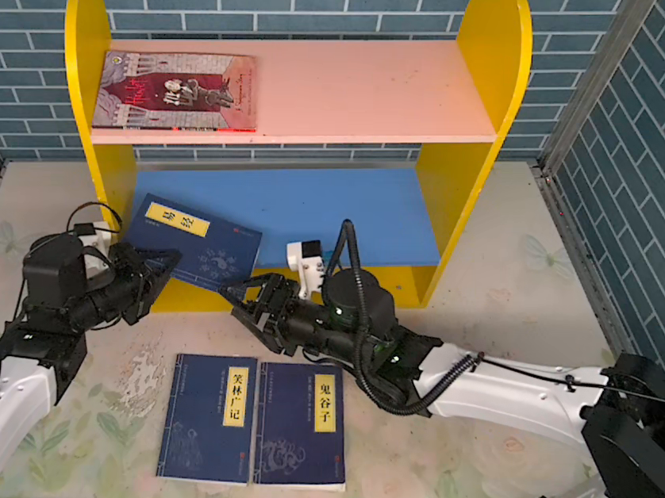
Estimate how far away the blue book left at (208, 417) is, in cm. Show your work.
Physical size ≈ 14.3 cm
Edges: (161, 413), (255, 421)
Size in pixels = sqrt((255 - 161)^2 + (421 - 413)^2) = 94 px
Focal length ≈ 580 px
Distance from the camera = focal length * physical size / size in pixels = 580 * 14.3 / 94 = 88.2 cm
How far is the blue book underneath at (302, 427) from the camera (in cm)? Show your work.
Physical size ≈ 13.4 cm
Edges: (256, 427), (347, 427)
Size in pixels = 347 - 256 = 91 px
Distance from the camera = focal length * physical size / size in pixels = 580 * 13.4 / 91 = 85.4 cm
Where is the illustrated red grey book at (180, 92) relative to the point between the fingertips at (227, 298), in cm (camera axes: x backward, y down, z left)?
4.5, -26.8, 5.8
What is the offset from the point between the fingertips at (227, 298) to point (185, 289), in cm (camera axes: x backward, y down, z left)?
-0.9, -1.2, 5.8
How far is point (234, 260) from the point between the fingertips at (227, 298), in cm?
7.3
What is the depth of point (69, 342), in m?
0.63
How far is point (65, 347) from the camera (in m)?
0.62
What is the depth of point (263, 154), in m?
1.29
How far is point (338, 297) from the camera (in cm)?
63.5
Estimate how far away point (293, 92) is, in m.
0.76
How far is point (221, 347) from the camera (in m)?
0.98
